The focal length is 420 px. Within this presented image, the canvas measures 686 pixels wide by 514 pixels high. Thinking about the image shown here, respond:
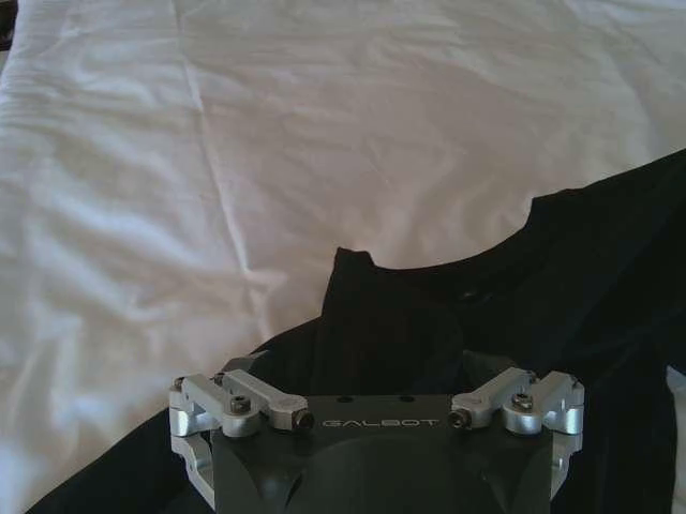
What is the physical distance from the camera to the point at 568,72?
1.956 feet

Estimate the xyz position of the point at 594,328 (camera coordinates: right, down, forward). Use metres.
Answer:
(0.173, 0.046, 0.290)

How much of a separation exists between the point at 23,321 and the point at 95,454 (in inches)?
6.12

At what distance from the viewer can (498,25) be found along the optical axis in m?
0.68

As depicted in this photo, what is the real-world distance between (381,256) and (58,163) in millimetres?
409

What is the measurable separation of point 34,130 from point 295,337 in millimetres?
503

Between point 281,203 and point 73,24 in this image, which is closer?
point 281,203

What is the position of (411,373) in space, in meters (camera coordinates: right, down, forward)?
(0.045, 0.074, 0.281)

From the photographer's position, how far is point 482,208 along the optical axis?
1.405 ft

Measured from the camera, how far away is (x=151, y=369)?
0.32 metres

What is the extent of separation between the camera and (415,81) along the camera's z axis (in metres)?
0.58

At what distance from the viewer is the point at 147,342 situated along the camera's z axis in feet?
1.11

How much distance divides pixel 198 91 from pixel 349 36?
263 mm

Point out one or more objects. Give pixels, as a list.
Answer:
- black cloth [482,311]

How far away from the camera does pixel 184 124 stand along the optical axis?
1.738 feet

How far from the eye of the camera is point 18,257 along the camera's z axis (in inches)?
16.15

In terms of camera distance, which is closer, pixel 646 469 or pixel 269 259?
pixel 646 469

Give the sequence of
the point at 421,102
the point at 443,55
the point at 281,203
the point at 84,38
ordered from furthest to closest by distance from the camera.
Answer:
the point at 84,38 > the point at 443,55 > the point at 421,102 > the point at 281,203
